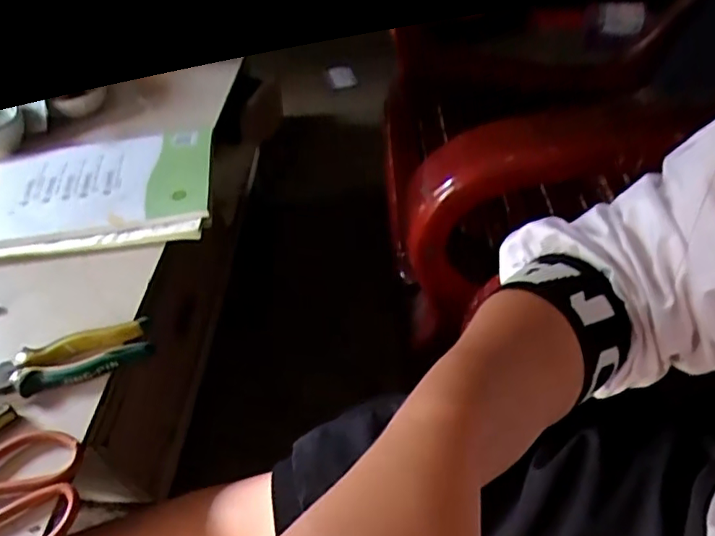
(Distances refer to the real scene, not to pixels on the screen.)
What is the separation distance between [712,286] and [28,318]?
2.083 feet

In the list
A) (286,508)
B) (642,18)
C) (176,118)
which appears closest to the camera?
(286,508)

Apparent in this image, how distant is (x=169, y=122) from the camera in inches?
41.68

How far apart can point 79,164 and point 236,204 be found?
0.51 m

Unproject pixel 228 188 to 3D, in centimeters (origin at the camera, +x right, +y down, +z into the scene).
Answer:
(-29.7, -18.2, 127.5)

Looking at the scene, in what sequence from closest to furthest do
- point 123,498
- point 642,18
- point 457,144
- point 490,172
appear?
1. point 490,172
2. point 457,144
3. point 123,498
4. point 642,18

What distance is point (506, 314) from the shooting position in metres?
0.27

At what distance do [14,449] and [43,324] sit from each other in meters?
0.17

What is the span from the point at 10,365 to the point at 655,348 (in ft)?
1.78

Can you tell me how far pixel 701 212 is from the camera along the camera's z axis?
267mm

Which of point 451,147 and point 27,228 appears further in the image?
point 27,228

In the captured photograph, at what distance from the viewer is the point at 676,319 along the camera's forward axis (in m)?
0.29

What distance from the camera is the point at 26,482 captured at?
45.1 centimetres

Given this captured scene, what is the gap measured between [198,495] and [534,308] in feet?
1.31

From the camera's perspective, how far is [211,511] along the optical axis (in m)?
0.50

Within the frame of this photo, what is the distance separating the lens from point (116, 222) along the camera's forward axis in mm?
695

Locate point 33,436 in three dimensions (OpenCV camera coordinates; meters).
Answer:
(-0.279, 0.146, 0.477)

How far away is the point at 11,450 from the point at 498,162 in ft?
1.62

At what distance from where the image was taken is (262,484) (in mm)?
502

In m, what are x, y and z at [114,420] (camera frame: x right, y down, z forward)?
(-0.308, 0.193, 0.702)

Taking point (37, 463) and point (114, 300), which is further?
point (114, 300)

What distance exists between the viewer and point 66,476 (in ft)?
1.49

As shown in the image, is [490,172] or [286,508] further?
[490,172]
